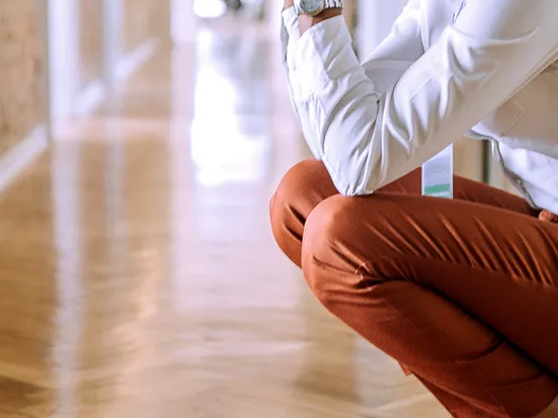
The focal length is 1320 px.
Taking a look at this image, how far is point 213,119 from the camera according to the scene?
7.42 meters

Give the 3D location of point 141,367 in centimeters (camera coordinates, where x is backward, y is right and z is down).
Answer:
(-275, -29, 33)

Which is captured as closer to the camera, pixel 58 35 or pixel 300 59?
pixel 300 59

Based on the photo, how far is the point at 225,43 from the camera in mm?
15006

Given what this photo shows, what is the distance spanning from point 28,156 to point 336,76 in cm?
417

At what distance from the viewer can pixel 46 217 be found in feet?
14.5

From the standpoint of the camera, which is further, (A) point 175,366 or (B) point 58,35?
(B) point 58,35

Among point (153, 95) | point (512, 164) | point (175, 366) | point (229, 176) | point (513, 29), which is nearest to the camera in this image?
point (513, 29)

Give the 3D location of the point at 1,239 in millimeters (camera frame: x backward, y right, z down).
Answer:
(-4042, -856, 97)

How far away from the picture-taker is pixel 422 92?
5.45 feet

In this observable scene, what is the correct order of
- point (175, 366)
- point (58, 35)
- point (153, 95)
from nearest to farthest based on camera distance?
point (175, 366)
point (58, 35)
point (153, 95)

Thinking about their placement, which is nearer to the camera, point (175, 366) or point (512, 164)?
point (512, 164)

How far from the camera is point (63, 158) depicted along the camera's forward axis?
5847 mm

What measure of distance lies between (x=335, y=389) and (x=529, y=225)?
981mm

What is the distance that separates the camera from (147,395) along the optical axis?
258 cm

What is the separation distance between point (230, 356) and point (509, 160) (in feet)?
3.48

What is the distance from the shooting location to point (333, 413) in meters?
2.50

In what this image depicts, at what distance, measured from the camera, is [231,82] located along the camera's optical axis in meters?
9.73

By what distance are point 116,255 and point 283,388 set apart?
1.29m

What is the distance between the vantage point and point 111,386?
2626 mm

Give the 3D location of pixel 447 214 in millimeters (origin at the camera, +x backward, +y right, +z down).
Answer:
(-1751, 215, 5)

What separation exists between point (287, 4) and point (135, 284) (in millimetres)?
1767

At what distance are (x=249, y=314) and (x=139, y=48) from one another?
9.53m
